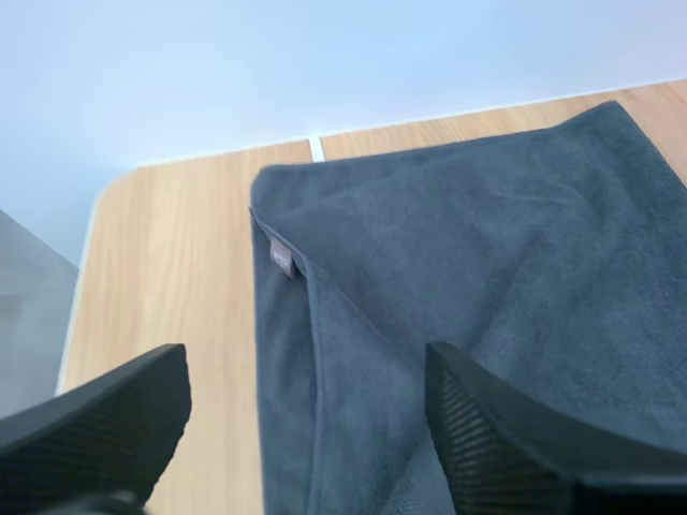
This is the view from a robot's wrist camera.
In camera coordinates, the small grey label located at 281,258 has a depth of 33.3 cm.
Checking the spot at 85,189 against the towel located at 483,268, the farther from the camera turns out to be the spot at 85,189.
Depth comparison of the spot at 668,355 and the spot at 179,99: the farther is the spot at 179,99.
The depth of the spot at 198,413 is 28.9 cm.
